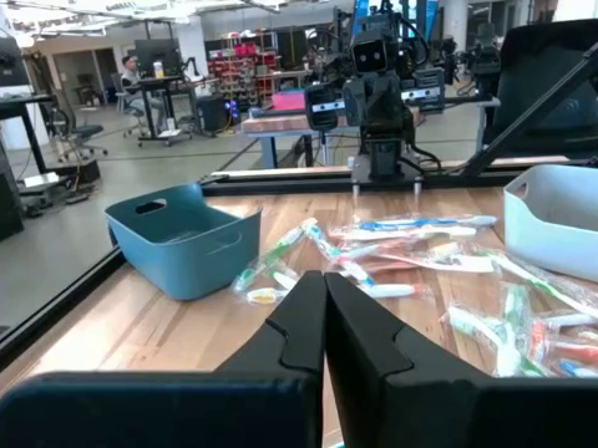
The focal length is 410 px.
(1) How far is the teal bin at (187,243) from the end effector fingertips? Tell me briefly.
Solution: Looks like 333 millimeters.
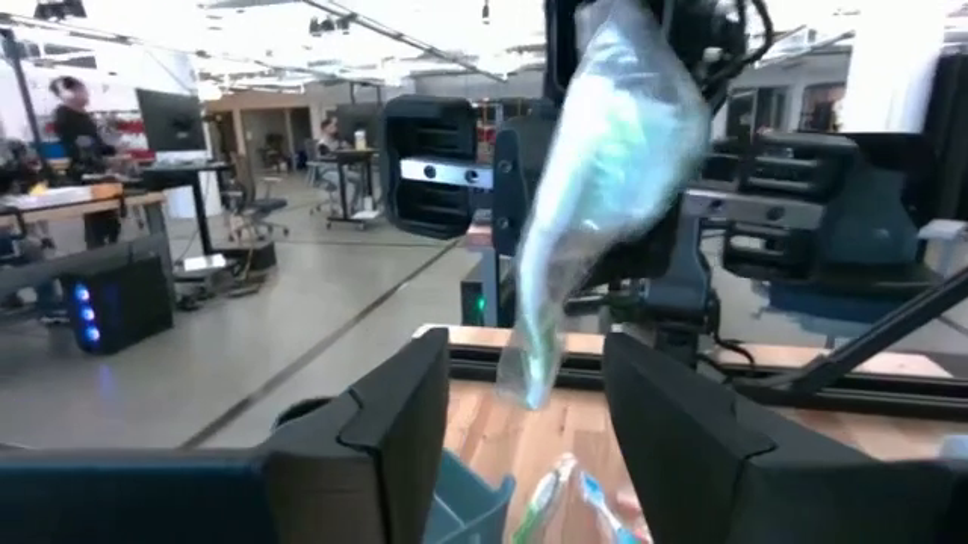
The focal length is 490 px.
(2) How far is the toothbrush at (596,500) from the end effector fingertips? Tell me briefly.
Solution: Looks like 395 millimeters.
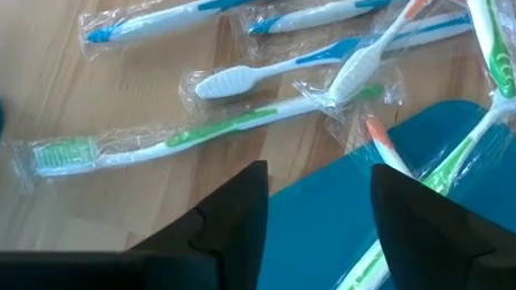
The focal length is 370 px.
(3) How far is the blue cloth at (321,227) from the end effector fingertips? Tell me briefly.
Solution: Looks like 90 millimeters.
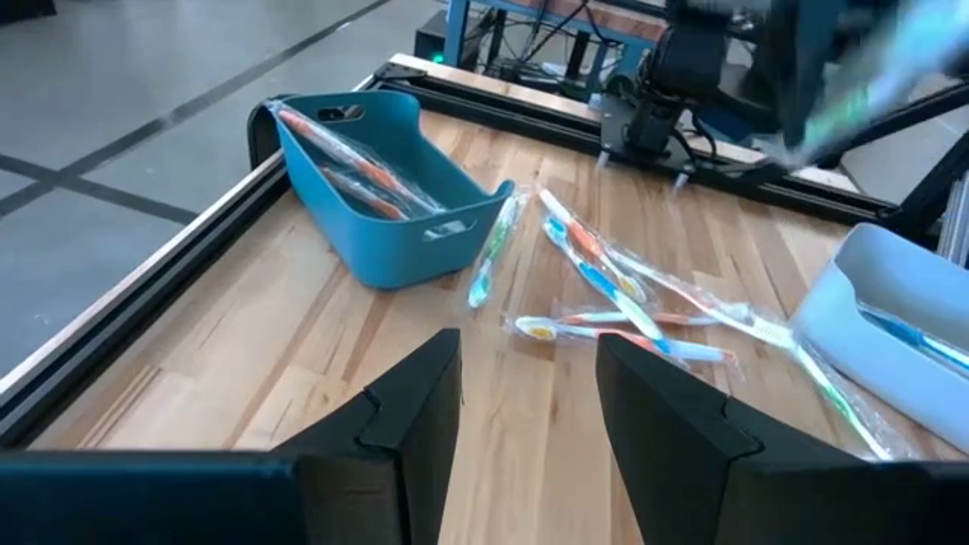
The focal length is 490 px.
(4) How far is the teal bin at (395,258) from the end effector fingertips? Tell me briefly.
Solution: Looks like 269 millimeters.
